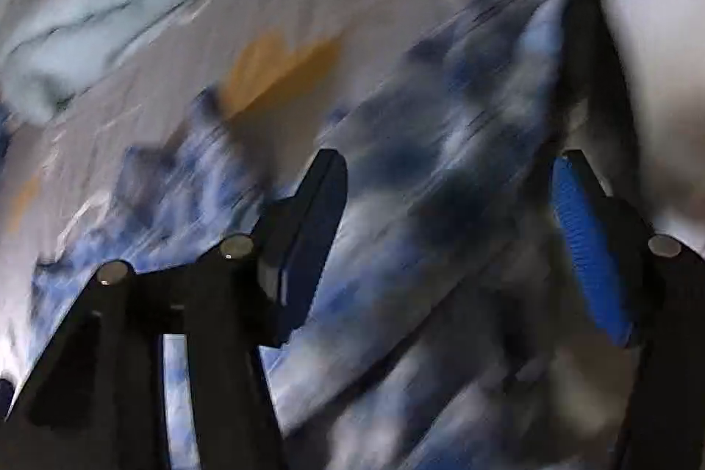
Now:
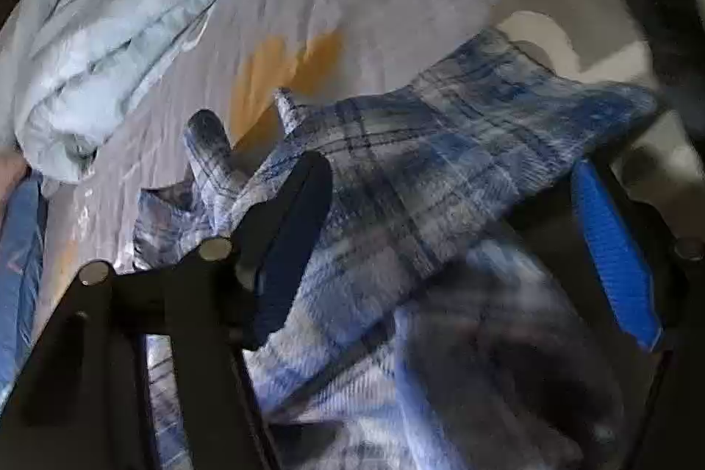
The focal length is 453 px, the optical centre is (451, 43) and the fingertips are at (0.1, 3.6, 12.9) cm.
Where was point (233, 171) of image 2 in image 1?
[230, 147]
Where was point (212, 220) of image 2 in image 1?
[204, 191]
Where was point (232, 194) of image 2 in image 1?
[229, 170]
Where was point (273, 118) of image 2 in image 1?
[267, 104]
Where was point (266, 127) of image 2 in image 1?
[259, 111]
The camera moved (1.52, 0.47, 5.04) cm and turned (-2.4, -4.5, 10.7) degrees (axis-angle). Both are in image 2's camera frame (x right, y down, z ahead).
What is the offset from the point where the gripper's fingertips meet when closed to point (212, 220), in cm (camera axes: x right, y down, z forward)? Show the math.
In image 1: (204, 191)
Lens distortion: too large to triangulate
Estimated depth: about 22.3 cm
Right of the camera: about -13.9 cm
Down from the camera: about 10.3 cm
From the fingertips = (right, down, depth) - fingertips = (-13.9, 10.3, 22.3) - (0.1, 3.6, 12.9) = (-14.0, 6.7, 9.4) cm
Is that point where the fingertips would close? no
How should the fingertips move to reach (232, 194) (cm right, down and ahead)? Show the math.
In image 1: (229, 170)
Lens distortion: large, but it mostly cancels out here
With the camera's turn undone = (229, 170) rotated by (2.4, 4.5, -10.7) degrees = (298, 180)
Shift in x = 298 - 232 = 66 px
Pixels from centre = 298 - 451 = -153 px
Depth = (focal length * move right - pixels from centre * move ahead) / shift = (453 * 1.52 - (-153) * 5.04) / 66 = (688.56 - (-771.12)) / 66 = 1459.68 / 66 = 22.1 cm
Right of the camera: about -12.2 cm
Down from the camera: about 8.4 cm
From the fingertips = (right, down, depth) - fingertips = (-12.2, 8.4, 22.1) - (0.1, 3.6, 12.9) = (-12.3, 4.8, 9.2) cm
Is that point where the fingertips would close? no
